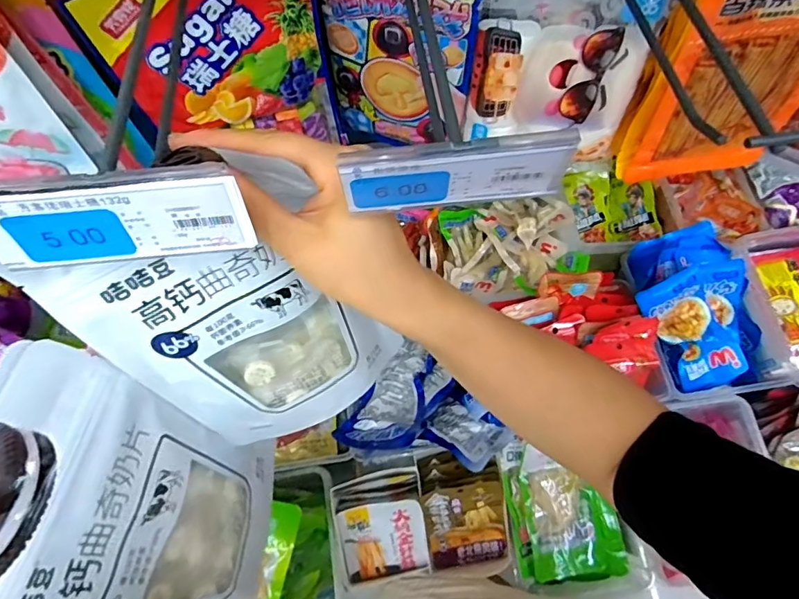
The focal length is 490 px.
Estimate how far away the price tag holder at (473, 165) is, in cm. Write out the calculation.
Edges: (341, 182), (573, 157)
Actual span ≈ 10.4 cm
Span in pixels = √((573 − 341)² + (182 − 157)²) = 233 px
Depth = focal length × actual span ÷ span in pixels = 490 × 10.4 ÷ 233 = 21.9 cm
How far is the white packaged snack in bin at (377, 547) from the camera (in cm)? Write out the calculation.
Edges: (341, 547), (425, 529)
Actual span ≈ 10.4 cm
Span in pixels = √((425 − 341)² + (547 − 529)²) = 86 px
Depth = focal length × actual span ÷ span in pixels = 490 × 10.4 ÷ 86 = 59.3 cm
